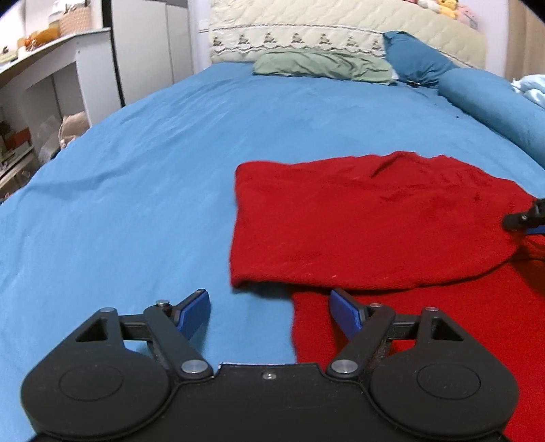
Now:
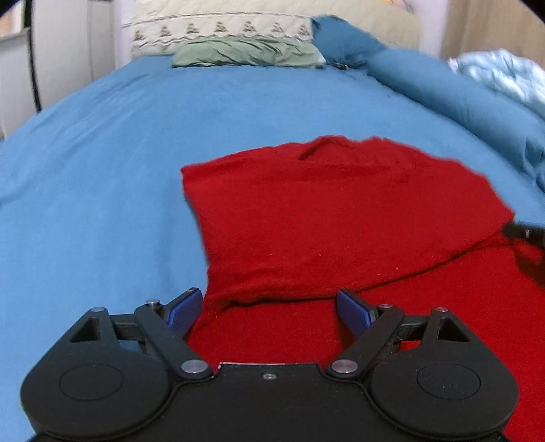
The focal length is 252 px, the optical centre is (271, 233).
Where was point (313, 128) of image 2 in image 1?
[389, 143]
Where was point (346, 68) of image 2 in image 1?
[418, 86]
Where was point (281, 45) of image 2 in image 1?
[357, 60]
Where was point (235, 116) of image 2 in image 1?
[320, 126]
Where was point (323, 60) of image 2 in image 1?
[396, 77]
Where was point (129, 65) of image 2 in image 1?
[210, 70]
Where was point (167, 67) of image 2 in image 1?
[249, 74]
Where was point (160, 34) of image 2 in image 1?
[238, 42]
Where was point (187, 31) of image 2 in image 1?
[265, 41]
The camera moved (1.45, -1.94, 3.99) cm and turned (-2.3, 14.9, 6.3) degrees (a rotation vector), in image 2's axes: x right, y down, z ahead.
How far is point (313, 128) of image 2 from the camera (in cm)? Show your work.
Same point in image 1: (389, 143)
Lens distortion: too large to triangulate
Estimated depth ≈ 34.5 cm
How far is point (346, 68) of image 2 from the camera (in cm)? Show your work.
Same point in image 1: (418, 86)
Lens distortion: too large to triangulate
Estimated depth ≈ 102.3 cm
